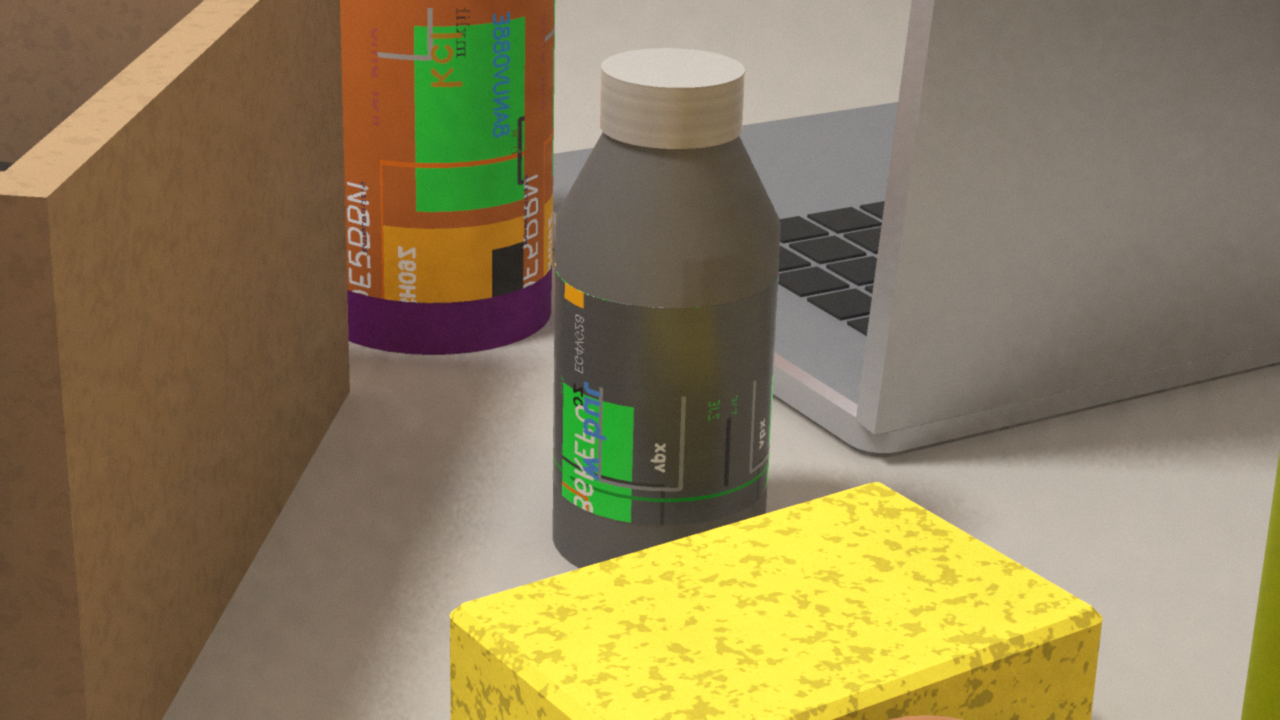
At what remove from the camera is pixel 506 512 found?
0.54 meters

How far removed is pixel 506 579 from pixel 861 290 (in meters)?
0.17

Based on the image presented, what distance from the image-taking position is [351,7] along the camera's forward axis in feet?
1.95

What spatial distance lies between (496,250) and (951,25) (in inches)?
6.05

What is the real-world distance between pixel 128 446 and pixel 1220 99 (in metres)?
0.29

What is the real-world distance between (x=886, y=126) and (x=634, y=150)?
1.036ft

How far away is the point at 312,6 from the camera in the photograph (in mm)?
537

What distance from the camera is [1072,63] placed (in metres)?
0.54

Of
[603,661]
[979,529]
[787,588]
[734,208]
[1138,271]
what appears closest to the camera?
[603,661]

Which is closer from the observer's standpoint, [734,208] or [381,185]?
[734,208]

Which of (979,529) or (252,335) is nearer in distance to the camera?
(252,335)

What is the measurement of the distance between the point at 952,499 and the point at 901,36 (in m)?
0.42

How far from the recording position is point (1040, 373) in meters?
0.58

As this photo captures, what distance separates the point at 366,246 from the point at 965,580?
0.23 m

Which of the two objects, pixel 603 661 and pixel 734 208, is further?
pixel 734 208

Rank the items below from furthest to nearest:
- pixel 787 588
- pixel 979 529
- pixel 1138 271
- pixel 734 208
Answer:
pixel 1138 271 → pixel 979 529 → pixel 734 208 → pixel 787 588

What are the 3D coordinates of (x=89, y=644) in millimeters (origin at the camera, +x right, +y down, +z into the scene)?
(-96, 49, 409)

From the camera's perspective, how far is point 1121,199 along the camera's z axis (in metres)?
0.57

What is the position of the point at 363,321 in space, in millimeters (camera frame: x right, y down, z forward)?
(-74, -10, 628)

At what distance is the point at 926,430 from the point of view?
22.63 inches

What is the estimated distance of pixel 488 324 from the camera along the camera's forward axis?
62.8 cm

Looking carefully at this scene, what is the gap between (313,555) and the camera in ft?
1.71

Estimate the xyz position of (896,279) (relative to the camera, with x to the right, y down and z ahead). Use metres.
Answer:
(0.060, -0.019, 0.546)
